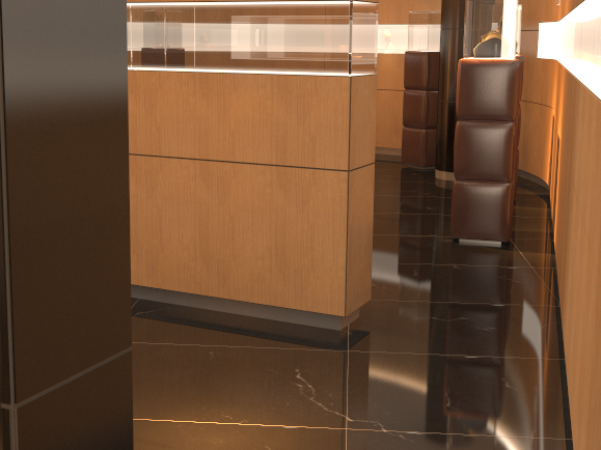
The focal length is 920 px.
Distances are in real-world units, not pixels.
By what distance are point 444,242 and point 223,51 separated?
10.2 feet

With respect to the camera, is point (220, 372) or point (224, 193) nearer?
point (220, 372)

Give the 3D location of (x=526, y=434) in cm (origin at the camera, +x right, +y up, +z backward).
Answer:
(96, -89, -397)

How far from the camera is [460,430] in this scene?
13.1 ft

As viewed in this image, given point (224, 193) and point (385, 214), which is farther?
point (385, 214)

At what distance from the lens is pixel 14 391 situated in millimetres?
1799

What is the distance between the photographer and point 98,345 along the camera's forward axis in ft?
6.65

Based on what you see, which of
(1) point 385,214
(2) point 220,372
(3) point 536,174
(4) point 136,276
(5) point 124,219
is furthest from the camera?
(3) point 536,174

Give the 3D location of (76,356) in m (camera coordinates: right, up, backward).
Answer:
(-0.48, -0.28, -1.96)

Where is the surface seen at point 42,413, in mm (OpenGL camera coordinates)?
(-527, -383, -1876)

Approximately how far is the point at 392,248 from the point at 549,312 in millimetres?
1871

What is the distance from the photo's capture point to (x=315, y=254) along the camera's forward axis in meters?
5.22

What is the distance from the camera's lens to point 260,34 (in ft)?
16.8

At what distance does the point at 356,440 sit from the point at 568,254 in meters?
1.68

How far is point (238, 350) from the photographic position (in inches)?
194

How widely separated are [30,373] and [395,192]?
841 cm

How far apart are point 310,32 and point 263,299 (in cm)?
157

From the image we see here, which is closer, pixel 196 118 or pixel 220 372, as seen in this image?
pixel 220 372

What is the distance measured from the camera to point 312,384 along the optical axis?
14.7 feet

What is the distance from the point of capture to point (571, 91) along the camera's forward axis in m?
5.53

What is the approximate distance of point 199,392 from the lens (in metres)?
4.35

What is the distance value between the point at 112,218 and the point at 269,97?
127 inches

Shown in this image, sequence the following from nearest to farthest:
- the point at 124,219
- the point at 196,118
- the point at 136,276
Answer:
the point at 124,219 → the point at 196,118 → the point at 136,276
